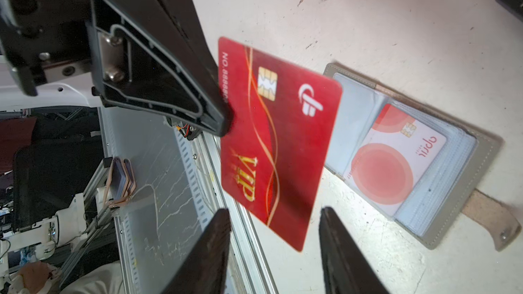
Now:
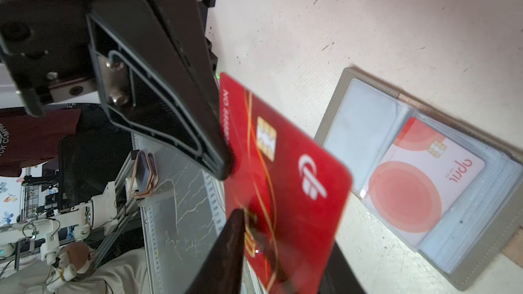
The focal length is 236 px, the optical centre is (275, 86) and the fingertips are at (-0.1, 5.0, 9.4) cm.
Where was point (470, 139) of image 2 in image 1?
[435, 119]
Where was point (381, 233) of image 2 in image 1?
[363, 210]
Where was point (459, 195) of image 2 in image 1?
[427, 168]
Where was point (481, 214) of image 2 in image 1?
[445, 182]
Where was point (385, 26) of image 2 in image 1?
[362, 26]
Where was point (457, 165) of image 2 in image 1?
[425, 142]
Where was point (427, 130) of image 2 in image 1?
[400, 114]
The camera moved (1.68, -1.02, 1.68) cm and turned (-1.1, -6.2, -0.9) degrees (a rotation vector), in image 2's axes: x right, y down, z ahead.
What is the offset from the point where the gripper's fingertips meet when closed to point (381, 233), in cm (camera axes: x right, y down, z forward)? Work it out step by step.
Same point in image 1: (363, 210)
Lens distortion: small
Without the rotation = (363, 210) rotated by (1.1, 6.2, 0.9) degrees = (390, 212)
Shift in y = 212 − 233 = -21 px
Pixels from centre = 212 − 86 = 126 px
Depth = (focal length × move down − pixels from centre × move ahead) ÷ shift = (236 × (-1.02) − 126 × 1.68) ÷ (-21) = (-240.72 − 211.68) ÷ (-21) = -452.4 ÷ (-21) = 21.5 cm
Right of the camera ≈ 9.7 cm
Down from the camera ≈ 12.6 cm
Offset = (right, down, depth) − fingertips = (9.7, 12.6, 21.5) − (-0.1, 5.0, 9.4) = (9.8, 7.6, 12.1) cm
Between the fingers? no
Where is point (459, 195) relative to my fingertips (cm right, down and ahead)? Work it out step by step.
Same point in image 1: (427, 168)
Lens distortion: small
Without the rotation = (427, 168) rotated by (1.1, 6.2, 0.9) degrees = (463, 172)
Shift in y = 172 − 195 = -23 px
Pixels from centre = 172 − 86 = 86 px
Depth = (focal length × move down − pixels from centre × move ahead) ÷ shift = (236 × (-1.02) − 86 × 1.68) ÷ (-23) = (-240.72 − 144.48) ÷ (-23) = -385.2 ÷ (-23) = 16.7 cm
Right of the camera ≈ 13.1 cm
Down from the camera ≈ 7.3 cm
Offset = (right, down, depth) − fingertips = (13.1, 7.3, 16.7) − (-0.1, 5.0, 9.4) = (13.2, 2.3, 7.3) cm
Between the fingers? no
